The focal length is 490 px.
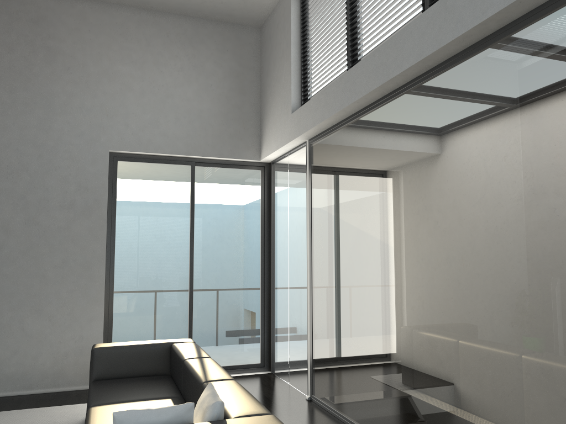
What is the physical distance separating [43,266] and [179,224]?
5.14 feet

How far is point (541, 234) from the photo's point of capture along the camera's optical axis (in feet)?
7.92

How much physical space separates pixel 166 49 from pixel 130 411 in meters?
4.87

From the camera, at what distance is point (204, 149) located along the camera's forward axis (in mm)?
6127

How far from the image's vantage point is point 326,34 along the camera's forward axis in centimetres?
486

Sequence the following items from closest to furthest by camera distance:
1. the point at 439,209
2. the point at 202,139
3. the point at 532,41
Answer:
the point at 532,41
the point at 439,209
the point at 202,139

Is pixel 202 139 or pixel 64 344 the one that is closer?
pixel 64 344

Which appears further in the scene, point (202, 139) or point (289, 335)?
point (202, 139)

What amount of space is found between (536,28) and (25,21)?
535 centimetres

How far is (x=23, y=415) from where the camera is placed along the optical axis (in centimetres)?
447

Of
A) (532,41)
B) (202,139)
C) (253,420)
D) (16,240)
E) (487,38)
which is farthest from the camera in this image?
(202,139)

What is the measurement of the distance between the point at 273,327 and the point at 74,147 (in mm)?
3212

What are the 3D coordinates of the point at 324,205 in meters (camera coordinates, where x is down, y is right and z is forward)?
(-0.06, 0.41, 4.83)

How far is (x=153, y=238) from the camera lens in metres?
5.92

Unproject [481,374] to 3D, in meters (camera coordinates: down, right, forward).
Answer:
(0.91, 1.12, 2.76)

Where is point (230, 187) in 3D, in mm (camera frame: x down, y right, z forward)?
(-311, -675, 6332)

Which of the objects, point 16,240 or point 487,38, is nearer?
point 487,38

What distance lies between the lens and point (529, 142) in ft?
8.20

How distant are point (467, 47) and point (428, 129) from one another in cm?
57

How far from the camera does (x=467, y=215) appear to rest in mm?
2907

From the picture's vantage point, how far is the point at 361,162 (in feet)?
13.6

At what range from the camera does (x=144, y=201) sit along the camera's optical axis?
592 centimetres

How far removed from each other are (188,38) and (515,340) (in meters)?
5.22
